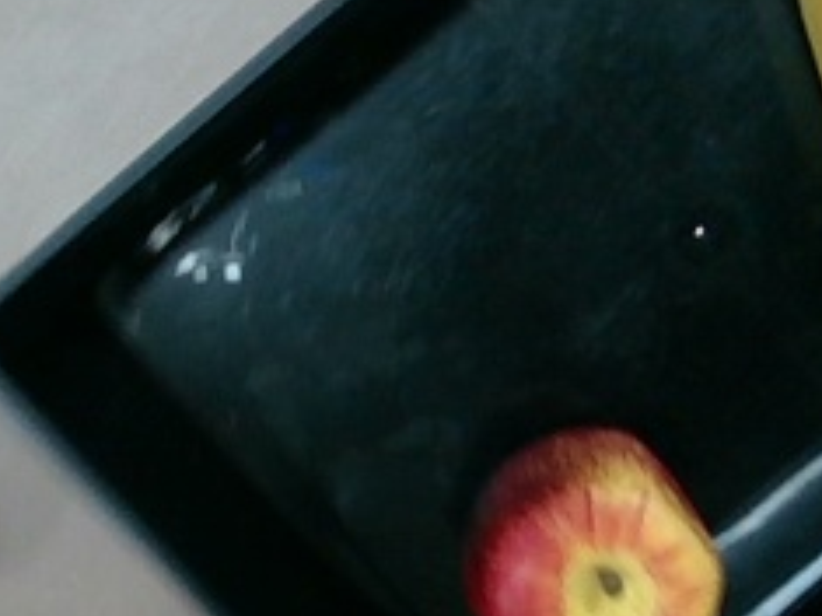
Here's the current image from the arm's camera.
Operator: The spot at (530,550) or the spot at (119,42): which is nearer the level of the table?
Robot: The spot at (119,42).
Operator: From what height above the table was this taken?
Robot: 0.398 m.
